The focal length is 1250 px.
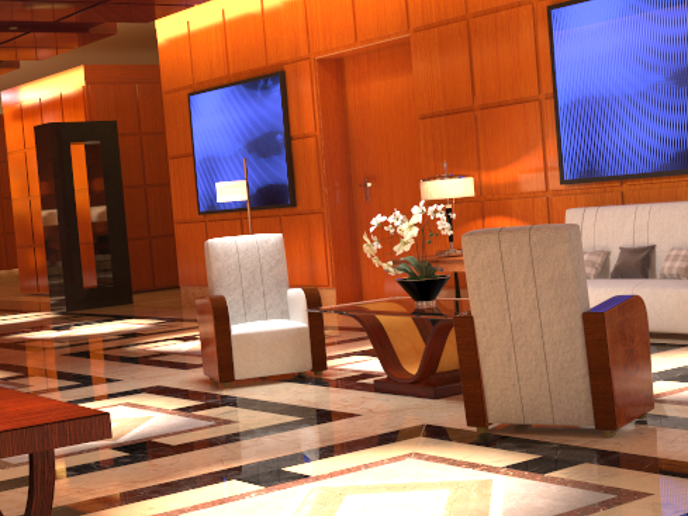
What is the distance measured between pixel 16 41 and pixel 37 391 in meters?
6.70

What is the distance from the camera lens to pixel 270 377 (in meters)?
8.41

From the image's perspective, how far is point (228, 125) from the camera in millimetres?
14157

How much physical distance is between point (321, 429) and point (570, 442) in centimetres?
137

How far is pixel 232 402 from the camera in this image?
7.43 metres

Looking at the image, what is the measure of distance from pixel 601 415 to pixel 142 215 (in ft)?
47.2

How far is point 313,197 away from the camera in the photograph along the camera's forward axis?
13059 millimetres

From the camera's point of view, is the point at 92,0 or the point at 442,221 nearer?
the point at 442,221

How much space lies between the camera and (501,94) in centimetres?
1070

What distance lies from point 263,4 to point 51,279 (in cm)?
533

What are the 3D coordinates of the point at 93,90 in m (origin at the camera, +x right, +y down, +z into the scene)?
(-3.77, -2.52, 18.72)

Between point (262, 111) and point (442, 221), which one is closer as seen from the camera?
point (442, 221)

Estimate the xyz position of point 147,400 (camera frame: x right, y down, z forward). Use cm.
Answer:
(-124, 89, 783)

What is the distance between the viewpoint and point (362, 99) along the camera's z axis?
42.1ft

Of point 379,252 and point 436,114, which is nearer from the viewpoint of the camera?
point 436,114

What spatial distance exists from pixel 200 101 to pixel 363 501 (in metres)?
10.4

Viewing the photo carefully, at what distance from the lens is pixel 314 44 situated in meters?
12.8

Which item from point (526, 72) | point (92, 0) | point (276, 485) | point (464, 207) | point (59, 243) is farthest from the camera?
point (59, 243)

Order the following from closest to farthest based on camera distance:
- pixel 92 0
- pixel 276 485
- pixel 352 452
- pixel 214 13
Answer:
pixel 276 485 < pixel 352 452 < pixel 92 0 < pixel 214 13

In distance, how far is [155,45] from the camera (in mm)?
22042

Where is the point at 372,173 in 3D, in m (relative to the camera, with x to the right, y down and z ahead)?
(0.29, -0.87, 12.83)

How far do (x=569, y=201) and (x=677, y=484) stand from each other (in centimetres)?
577

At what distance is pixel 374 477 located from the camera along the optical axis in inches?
202
